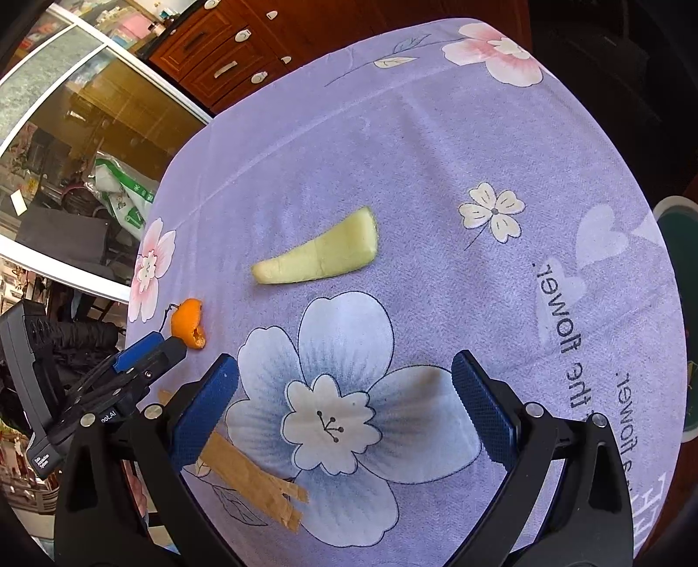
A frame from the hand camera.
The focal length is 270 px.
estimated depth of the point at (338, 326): 15.5 centimeters
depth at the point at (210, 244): 24.0 centimeters
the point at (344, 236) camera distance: 15.9 centimeters
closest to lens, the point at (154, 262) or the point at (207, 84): The point at (154, 262)
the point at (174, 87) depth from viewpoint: 76.6 centimeters
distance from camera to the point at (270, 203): 21.5 centimeters
